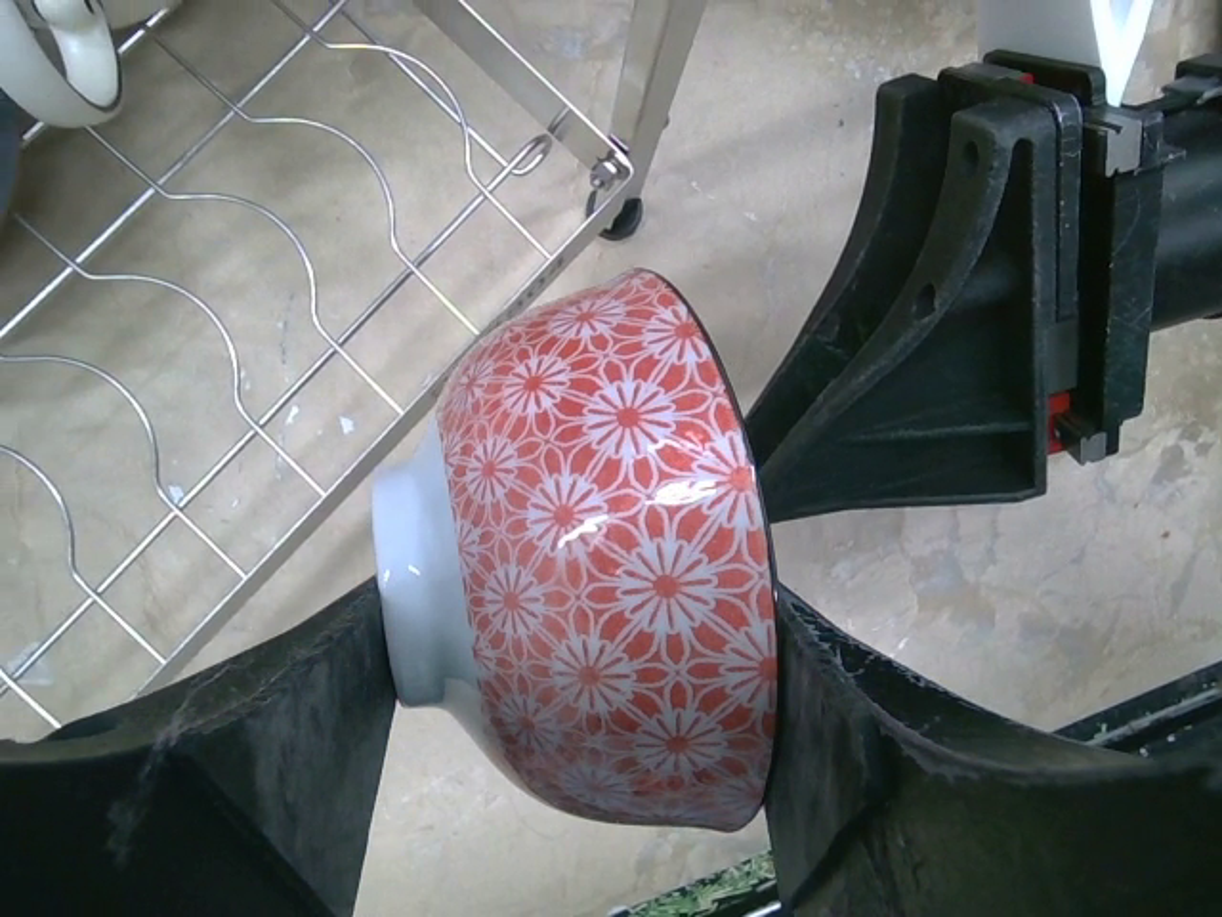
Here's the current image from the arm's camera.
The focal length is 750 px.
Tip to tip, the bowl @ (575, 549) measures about 8.9 centimetres.
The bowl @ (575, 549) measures 6.3 centimetres across.
